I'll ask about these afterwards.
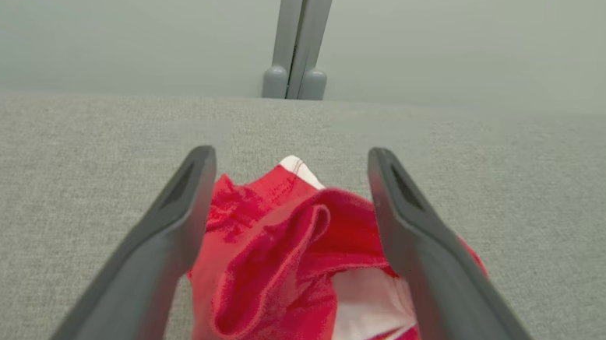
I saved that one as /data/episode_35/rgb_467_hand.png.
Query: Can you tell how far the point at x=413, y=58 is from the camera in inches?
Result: 25.8 in
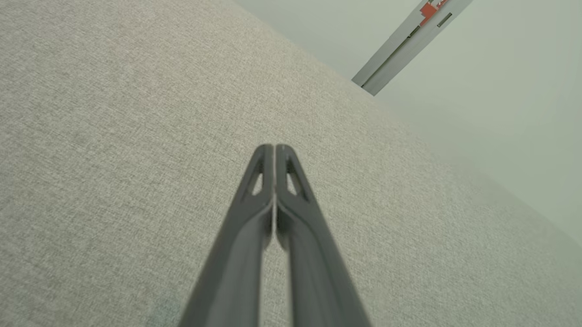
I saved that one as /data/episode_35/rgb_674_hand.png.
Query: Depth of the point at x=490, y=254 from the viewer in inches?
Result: 14.0 in
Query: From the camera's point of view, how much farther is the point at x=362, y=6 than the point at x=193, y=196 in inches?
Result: 18.9 in
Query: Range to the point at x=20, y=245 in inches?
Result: 5.3 in
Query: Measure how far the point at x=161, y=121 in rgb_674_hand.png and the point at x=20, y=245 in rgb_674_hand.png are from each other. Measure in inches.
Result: 4.2 in
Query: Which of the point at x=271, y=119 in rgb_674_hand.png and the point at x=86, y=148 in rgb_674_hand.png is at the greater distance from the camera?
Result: the point at x=271, y=119 in rgb_674_hand.png
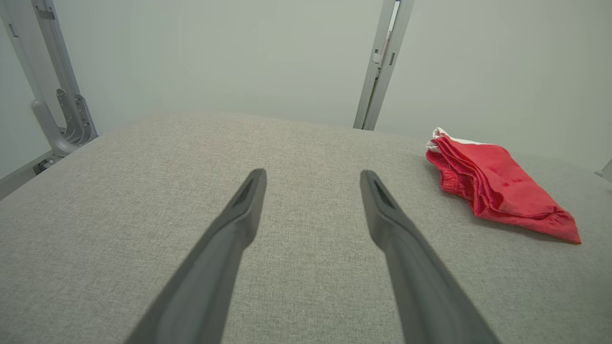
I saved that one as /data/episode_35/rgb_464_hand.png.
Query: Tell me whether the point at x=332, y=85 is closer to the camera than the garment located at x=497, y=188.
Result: no
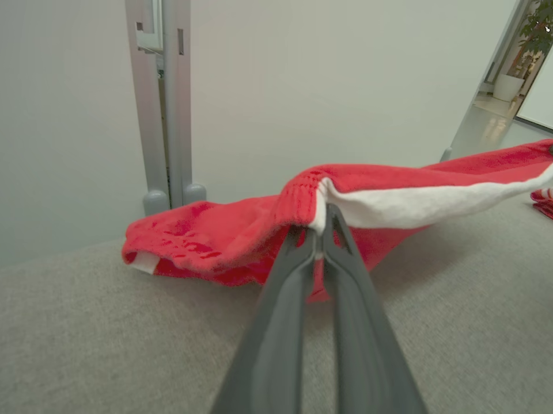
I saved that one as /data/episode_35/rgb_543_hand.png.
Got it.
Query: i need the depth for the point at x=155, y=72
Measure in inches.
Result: 16.9 in
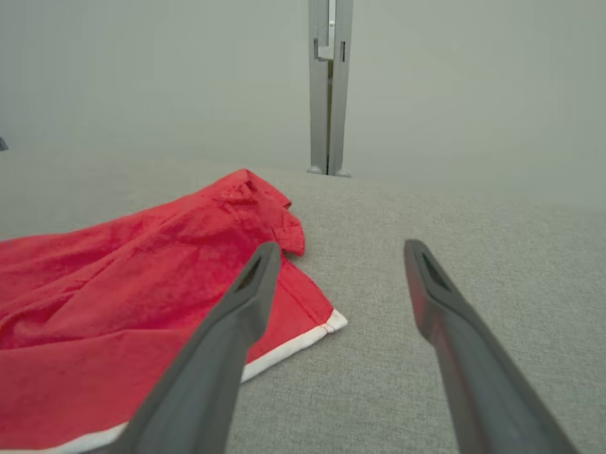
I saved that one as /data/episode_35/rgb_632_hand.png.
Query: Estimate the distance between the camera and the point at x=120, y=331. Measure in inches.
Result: 7.6 in
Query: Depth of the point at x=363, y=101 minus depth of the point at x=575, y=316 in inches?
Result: 16.1 in
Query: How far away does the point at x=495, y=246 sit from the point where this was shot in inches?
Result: 11.5 in
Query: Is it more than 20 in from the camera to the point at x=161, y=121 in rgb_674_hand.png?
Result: no
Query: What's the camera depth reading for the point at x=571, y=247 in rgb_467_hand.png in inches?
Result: 10.4 in
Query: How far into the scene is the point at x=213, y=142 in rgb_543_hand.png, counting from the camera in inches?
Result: 21.2 in
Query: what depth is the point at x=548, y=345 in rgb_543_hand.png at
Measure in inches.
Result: 7.2 in
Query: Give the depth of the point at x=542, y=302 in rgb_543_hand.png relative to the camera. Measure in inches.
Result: 8.7 in
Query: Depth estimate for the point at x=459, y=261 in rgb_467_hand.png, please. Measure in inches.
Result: 2.9 in
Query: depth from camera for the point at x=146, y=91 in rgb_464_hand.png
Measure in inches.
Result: 30.8 in
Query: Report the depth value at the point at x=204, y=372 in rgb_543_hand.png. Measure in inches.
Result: 6.2 in
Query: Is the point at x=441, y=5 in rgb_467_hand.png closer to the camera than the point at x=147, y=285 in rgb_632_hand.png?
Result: no
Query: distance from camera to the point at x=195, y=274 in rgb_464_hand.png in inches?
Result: 2.3 in
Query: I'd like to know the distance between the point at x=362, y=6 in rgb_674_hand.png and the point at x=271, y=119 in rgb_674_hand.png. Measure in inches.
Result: 20.8 in
